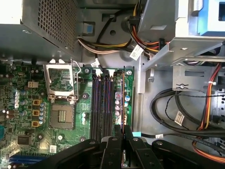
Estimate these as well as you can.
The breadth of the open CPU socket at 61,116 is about 4.0 cm.
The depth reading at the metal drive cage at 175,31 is 8.8 cm.
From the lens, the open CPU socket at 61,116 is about 23.8 cm away.
